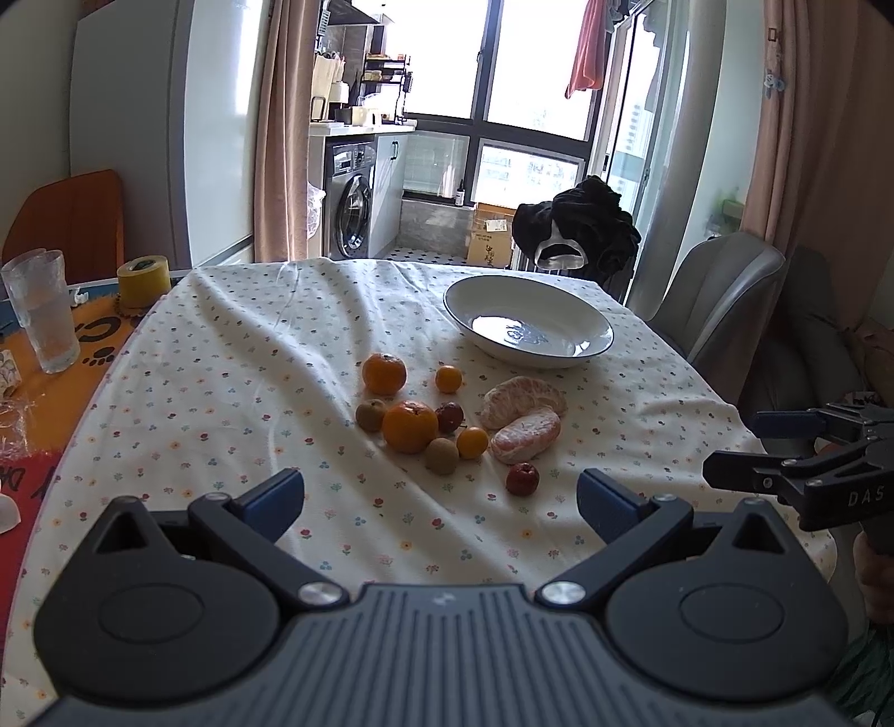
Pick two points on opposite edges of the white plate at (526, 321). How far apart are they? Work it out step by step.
Actual span: about 19.8 cm
Opposite edges: (443, 300), (609, 346)
Span in pixels = sqrt((609 - 443)^2 + (346 - 300)^2) = 172 px
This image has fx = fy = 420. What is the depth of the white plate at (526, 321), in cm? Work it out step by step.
Distance = focal length * actual span / span in pixels = 420 * 19.8 / 172 = 48.3 cm
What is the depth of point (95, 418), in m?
0.274
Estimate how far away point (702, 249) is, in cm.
115.7
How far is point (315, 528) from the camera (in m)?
0.249
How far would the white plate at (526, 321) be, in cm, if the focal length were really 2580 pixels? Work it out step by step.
Distance = focal length * actual span / span in pixels = 2580 * 19.8 / 172 = 297.0 cm
